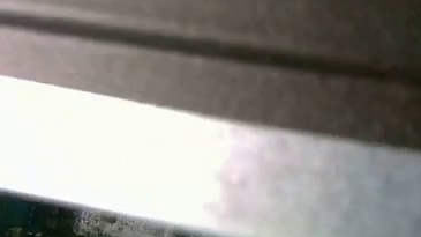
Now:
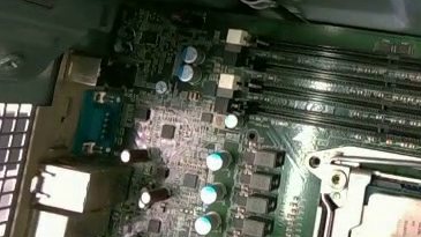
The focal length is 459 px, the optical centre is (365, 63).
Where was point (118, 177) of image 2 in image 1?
out of view
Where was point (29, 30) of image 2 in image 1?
out of view
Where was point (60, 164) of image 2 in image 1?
out of view
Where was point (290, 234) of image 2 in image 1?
out of view
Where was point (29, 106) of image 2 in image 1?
out of view
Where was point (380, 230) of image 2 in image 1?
out of view
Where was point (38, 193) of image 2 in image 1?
out of view
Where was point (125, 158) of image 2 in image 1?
out of view
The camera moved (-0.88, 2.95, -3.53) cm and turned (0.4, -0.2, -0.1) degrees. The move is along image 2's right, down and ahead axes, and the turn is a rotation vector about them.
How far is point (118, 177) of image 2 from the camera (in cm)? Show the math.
Same point in image 1: out of view, so can't triangulate
Depth ≈ 21.1 cm
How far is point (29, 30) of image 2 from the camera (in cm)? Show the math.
Same point in image 1: out of view, so can't triangulate
Depth ≈ 15.8 cm
